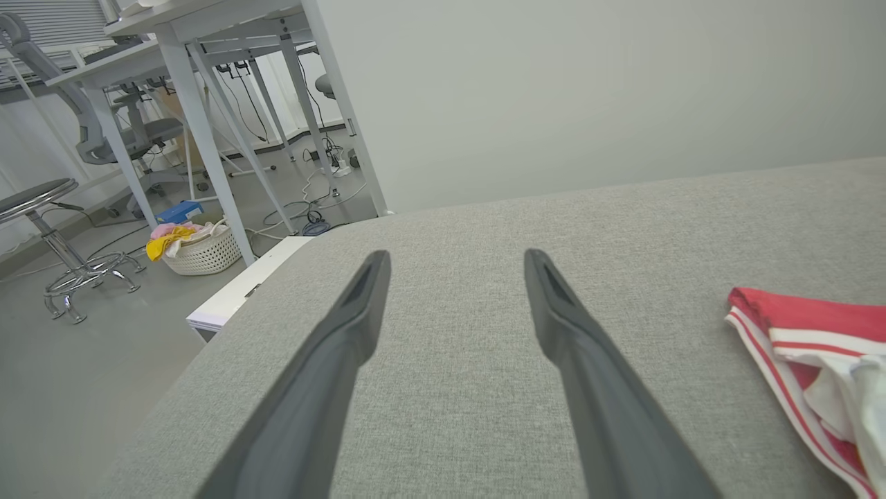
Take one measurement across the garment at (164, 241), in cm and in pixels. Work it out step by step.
Physical span: about 16.5 cm
Edge pixels: (147, 255), (185, 226)
Apparent span = sqrt((185 - 147)^2 + (255 - 226)^2) = 48 px
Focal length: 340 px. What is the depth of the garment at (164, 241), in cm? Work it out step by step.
Depth = focal length * physical span / apparent span = 340 * 16.5 / 48 = 116.9 cm
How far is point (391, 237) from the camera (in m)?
0.432
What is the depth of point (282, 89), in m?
2.726
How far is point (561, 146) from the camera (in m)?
0.625
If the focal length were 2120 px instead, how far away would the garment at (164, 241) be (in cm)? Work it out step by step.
Depth = focal length * physical span / apparent span = 2120 * 16.5 / 48 = 728.8 cm
